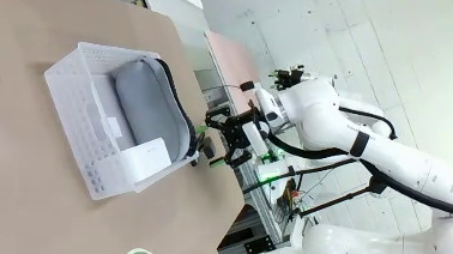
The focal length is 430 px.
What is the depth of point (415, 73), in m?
3.054
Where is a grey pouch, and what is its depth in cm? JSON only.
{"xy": [148, 98], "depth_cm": 73.3}
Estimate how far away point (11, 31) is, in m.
0.521
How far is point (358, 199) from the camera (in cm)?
335.0
